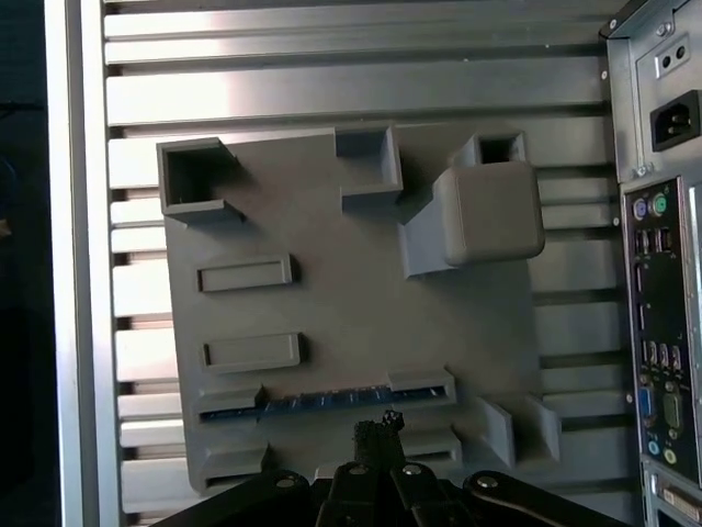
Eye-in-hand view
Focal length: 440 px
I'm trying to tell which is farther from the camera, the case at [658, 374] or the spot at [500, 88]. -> The spot at [500, 88]
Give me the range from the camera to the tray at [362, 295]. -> 26.1 centimetres
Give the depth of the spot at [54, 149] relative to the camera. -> 26.7 centimetres
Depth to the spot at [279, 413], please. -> 23.6 centimetres
